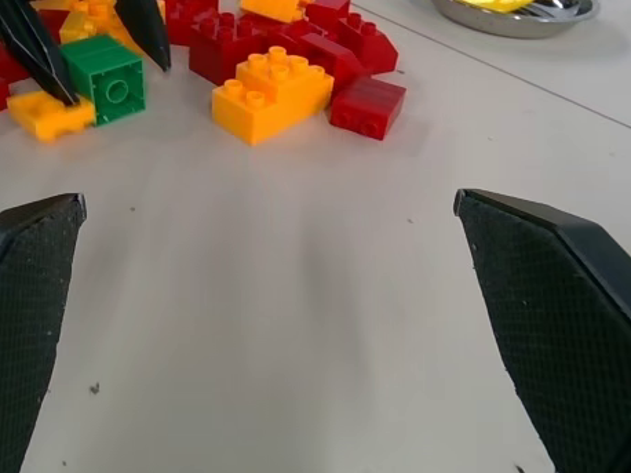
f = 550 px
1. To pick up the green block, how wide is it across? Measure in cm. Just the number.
3.5
